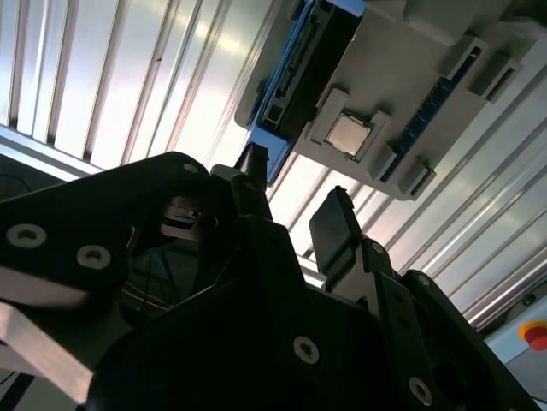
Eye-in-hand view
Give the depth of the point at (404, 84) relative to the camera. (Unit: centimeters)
30.7 cm
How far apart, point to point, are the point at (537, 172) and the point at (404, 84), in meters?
0.181 m
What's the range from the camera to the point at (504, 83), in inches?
11.1 in
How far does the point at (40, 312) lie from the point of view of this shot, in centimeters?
6.4 cm
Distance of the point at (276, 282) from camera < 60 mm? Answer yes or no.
no
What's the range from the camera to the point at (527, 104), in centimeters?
31.7 cm
